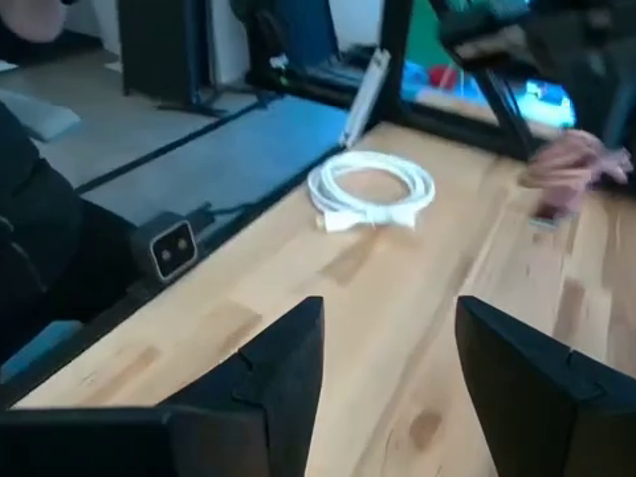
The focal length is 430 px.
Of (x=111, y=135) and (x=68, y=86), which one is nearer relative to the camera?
(x=111, y=135)

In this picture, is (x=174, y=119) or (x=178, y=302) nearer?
(x=178, y=302)

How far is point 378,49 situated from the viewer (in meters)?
0.65

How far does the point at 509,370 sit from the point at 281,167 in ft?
7.52

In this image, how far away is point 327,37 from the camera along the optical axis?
3497 millimetres

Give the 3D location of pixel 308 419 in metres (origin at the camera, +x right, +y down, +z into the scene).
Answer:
(-0.002, 0.036, 0.085)

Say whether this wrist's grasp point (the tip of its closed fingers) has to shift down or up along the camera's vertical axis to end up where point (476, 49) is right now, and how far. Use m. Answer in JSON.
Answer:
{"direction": "up", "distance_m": 0.142}

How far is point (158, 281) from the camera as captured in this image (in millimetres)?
387

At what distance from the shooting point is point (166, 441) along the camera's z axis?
3.6cm

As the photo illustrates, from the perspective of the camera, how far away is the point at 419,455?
0.923 feet

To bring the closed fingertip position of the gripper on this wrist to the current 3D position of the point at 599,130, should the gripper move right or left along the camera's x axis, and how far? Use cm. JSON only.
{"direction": "right", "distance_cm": 13.4}

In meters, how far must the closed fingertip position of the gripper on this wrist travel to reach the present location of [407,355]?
0.25

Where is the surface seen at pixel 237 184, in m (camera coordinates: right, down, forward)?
(-0.391, -0.266, 2.171)

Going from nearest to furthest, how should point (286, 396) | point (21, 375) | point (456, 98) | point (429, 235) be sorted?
point (286, 396)
point (21, 375)
point (429, 235)
point (456, 98)

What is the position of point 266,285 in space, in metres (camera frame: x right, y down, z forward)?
(-0.046, 0.043, 0.402)

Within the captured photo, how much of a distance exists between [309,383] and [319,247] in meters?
0.36

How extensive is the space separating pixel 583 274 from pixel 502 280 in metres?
0.09

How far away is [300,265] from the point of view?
0.42 meters

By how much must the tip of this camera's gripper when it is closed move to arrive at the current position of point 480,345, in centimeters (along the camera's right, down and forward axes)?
(1.3, 0.3, -2.2)

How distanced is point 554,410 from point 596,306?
15.78 inches

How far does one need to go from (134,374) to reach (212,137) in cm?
241.5

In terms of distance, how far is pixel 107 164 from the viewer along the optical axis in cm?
231.8

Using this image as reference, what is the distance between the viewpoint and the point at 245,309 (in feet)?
1.25

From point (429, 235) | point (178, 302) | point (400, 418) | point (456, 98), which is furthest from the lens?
point (456, 98)

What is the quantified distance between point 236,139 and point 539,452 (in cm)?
262.5

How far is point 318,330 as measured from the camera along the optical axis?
0.09m

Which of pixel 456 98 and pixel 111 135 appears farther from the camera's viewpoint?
pixel 111 135
